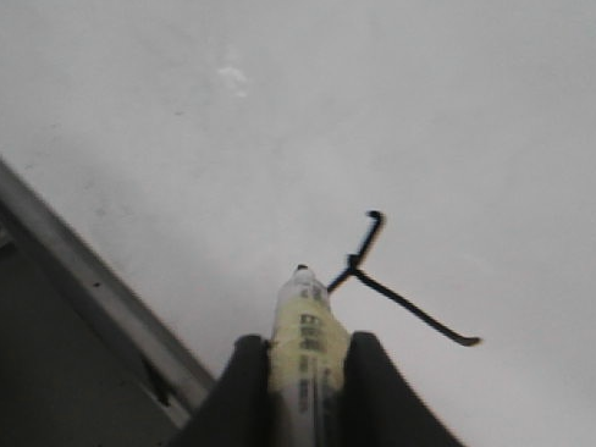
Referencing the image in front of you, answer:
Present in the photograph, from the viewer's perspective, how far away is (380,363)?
3.92 inches

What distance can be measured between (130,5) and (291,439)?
0.27 meters

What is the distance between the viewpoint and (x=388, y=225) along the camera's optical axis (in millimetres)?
251

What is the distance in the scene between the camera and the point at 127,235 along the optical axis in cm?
31.8

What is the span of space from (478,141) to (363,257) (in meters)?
0.07

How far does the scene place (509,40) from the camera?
22.7 centimetres

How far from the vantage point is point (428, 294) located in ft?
0.80

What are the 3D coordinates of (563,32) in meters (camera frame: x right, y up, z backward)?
(0.097, 0.070, -0.218)

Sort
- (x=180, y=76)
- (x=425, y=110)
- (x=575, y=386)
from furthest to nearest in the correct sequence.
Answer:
(x=180, y=76) > (x=425, y=110) > (x=575, y=386)

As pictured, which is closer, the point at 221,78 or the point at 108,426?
the point at 221,78

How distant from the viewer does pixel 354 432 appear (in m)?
0.09

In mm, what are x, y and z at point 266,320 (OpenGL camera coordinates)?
(-14, -45, -279)

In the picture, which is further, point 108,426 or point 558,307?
point 108,426

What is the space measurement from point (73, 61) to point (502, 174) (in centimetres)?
23.8

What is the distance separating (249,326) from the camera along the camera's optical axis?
0.28m

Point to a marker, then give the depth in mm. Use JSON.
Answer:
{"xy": [305, 335], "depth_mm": 131}

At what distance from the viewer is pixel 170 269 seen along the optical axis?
305mm

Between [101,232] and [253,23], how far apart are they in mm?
138
